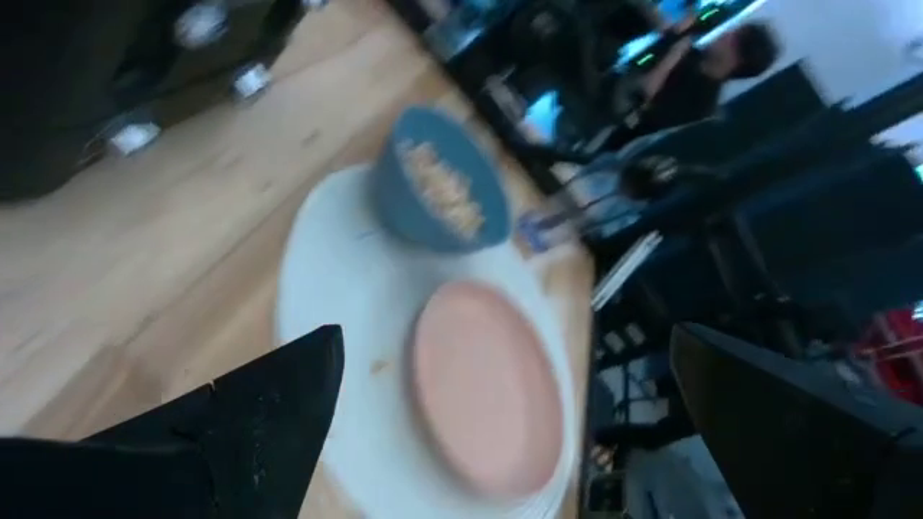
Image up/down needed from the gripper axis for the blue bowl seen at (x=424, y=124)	Up.
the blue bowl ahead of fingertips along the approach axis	14.6 in.
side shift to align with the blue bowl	Left 2.0 in.
